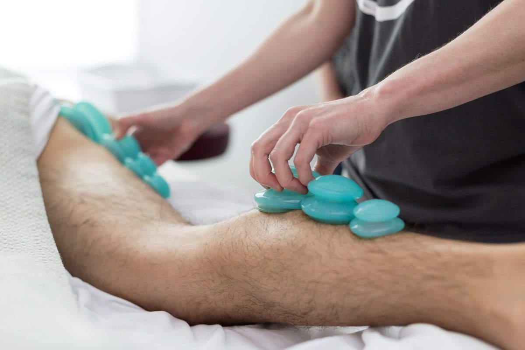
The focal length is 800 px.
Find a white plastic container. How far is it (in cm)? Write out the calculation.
Pixel: (133, 86)
Endpoints: (80, 89), (197, 84)
Size in pixels = √((197 − 80)² + (89 − 84)²) = 117 px
Physical size ≈ 32.0 cm
Depth = focal length × physical size / size in pixels = 800 × 32.0 / 117 = 218.8 cm
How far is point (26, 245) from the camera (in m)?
1.006
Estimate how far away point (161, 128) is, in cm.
147.7
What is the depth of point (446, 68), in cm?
97.6
